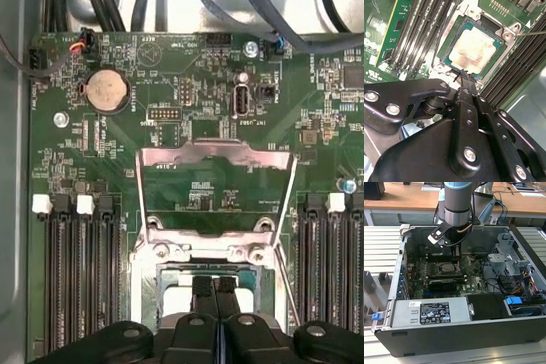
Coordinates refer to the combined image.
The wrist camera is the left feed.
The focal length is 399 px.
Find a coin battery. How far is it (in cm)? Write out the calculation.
Position in the image: (109, 90)
Edges: (92, 73), (122, 107)
Apparent size = sqrt((122 - 92)**2 + (107 - 73)**2) = 45 px
Actual size ~ 2.2 cm
Distance = focal length * actual size / apparent size = 399 * 2.2 / 45 = 19.5 cm
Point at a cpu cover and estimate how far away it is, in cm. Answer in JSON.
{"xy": [212, 156], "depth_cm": 18.9}
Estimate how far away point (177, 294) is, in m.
0.187
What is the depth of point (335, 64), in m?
0.197
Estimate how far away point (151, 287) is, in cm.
19.3
